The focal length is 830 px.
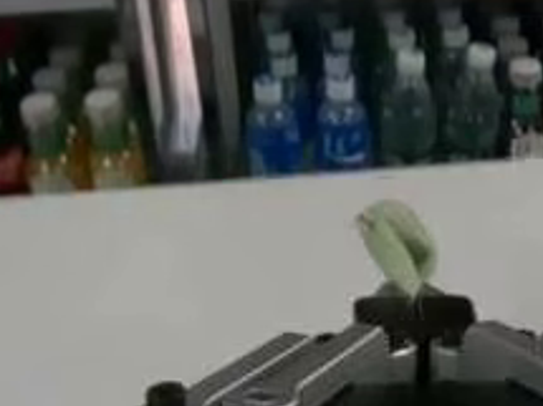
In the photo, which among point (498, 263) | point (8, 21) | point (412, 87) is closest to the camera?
point (498, 263)

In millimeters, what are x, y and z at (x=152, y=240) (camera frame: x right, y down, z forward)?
(-48, 15, 358)

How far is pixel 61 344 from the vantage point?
315 millimetres

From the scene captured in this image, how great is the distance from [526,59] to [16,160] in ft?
1.952

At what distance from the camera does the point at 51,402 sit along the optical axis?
0.293 metres

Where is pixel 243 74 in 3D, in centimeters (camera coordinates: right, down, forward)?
(-3.2, -16.6, 106.3)

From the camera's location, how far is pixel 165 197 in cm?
38.2

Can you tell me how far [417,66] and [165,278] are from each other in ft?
2.107

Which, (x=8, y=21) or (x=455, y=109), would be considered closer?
(x=455, y=109)

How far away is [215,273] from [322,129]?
63.7cm

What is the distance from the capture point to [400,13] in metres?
1.037

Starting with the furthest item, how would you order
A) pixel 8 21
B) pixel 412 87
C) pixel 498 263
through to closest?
pixel 8 21, pixel 412 87, pixel 498 263

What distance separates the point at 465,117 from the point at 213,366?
0.700 m

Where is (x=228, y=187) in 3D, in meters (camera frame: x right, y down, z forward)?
(-0.018, -0.008, 0.384)

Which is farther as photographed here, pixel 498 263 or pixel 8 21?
pixel 8 21

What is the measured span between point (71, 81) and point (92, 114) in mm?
89

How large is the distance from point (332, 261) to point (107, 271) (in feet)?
0.293

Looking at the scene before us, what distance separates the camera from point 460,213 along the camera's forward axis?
1.161ft

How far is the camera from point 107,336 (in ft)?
1.033

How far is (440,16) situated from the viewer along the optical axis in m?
1.018

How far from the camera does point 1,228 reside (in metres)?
0.375

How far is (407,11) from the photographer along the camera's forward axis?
41.59 inches
